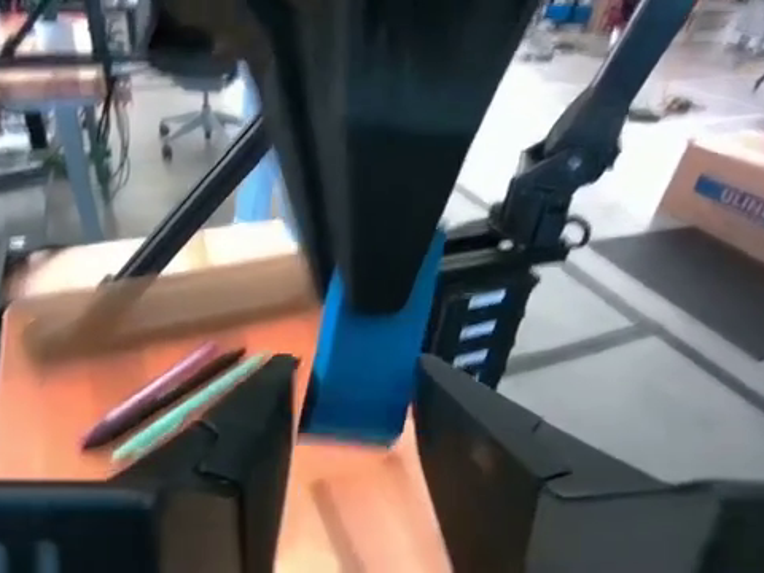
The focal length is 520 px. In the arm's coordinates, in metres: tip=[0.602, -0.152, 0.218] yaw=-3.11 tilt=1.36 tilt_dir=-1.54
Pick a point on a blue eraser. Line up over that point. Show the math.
Blue eraser: at (357, 358)
Going straight down, the gripper lands at: (361, 381)
Offset right in the picture ≈ -0.002 m
Offset up in the picture ≈ -0.007 m (measured in the arm's xy plane; from this camera angle, the point appears above the landing spot)
Picture right, in the arm's axes = (cos(yaw), sin(yaw)) = (cos(-3.11), sin(-3.11)) = (-1.000, -0.032)
Picture up, in the arm's axes = (-sin(yaw), cos(yaw)) = (0.032, -1.000)
Move = offset right · picture right + offset up · picture up = -0.002 · (-1.000, -0.032) + (-0.007) · (0.032, -1.000) = (0.002, 0.007) m
Goal = tip + move = (0.602, -0.152) + (0.002, 0.007) = (0.604, -0.145) m
Distance to move = √(0.002² + 0.007²) = 0.007 m
Lined up to begin with (within 0.02 m)? 0.007 < 0.02, so yes
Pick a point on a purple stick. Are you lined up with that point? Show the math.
Purple stick: at (155, 390)
Going straight down, the gripper lands at: (361, 381)
Offset right in the picture ≈ -0.130 m
Offset up in the picture ≈ 0.209 m
Picture right, in the arm's axes = (cos(yaw), sin(yaw)) = (cos(-3.11), sin(-3.11)) = (-1.000, -0.032)
Picture up, in the arm's axes = (-sin(yaw), cos(yaw)) = (0.032, -1.000)
Move = offset right · picture right + offset up · picture up = -0.130 · (-1.000, -0.032) + 0.209 · (0.032, -1.000) = (0.137, -0.205) m
Goal = tip + move = (0.602, -0.152) + (0.137, -0.205) = (0.739, -0.357) m
Distance to move = √(0.137² + (-0.205)²) = 0.247 m
Lined up (within 0.02 m)? 0.247 ≥ 0.02, so no
